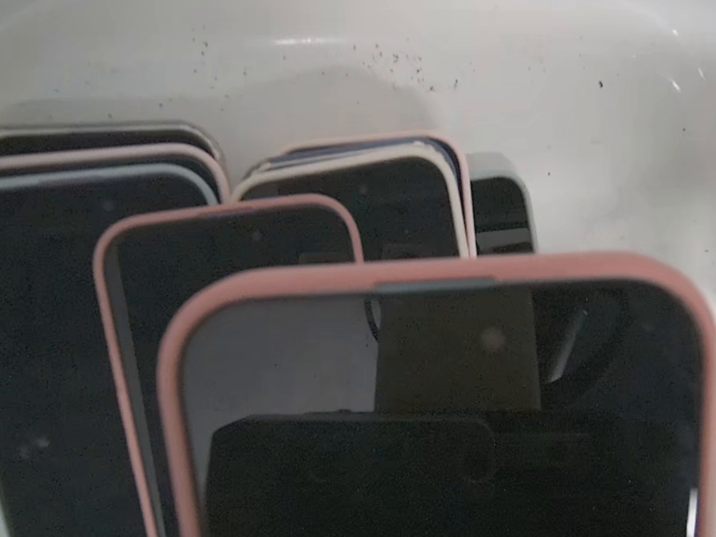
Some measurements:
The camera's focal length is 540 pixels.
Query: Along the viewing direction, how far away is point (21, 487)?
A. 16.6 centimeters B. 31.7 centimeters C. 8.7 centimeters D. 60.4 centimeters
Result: A
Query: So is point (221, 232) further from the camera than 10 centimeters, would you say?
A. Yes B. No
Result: A
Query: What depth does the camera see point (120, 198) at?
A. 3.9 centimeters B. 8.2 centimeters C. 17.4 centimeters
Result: C
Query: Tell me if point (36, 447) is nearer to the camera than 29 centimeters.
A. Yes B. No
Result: A
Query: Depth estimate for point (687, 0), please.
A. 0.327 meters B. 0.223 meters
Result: B
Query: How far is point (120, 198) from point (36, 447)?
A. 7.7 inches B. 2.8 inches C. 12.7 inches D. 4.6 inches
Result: B
